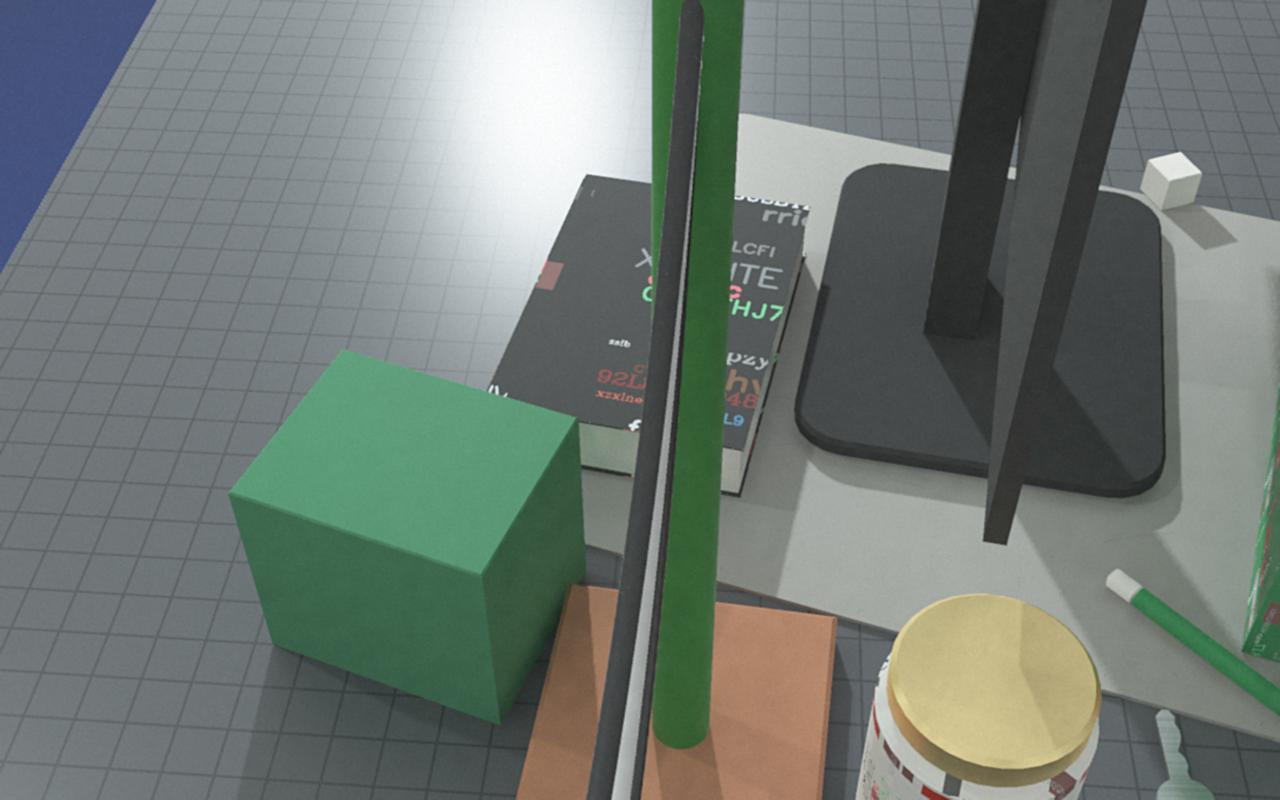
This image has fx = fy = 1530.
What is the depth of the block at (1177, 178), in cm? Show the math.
Physical size ≈ 3.2 cm
Edge pixels: (1140, 188), (1201, 173)
Size in pixels = √((1201 - 1140)² + (188 - 173)²) = 63 px
Depth = focal length × physical size / size in pixels = 1530 × 3.2 / 63 = 77.7 cm
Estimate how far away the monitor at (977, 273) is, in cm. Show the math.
Physical size ≈ 17.2 cm
Edge pixels: (823, 273), (1161, 273)
Size in pixels = 1161 - 823 = 338 px
Depth = focal length × physical size / size in pixels = 1530 × 17.2 / 338 = 77.9 cm
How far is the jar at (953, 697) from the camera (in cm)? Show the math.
Physical size ≈ 7.1 cm
Edge pixels: (874, 697), (1100, 697)
Size in pixels = 1100 - 874 = 226 px
Depth = focal length × physical size / size in pixels = 1530 × 7.1 / 226 = 48.1 cm
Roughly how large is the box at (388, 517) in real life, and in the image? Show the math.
Physical size ≈ 14.6 cm
Edge pixels: (249, 467), (575, 584)
Size in pixels = √((575 - 249)² + (584 - 467)²) = 346 px
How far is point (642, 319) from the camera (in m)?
0.727
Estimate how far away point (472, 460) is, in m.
0.580
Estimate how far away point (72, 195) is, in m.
0.853
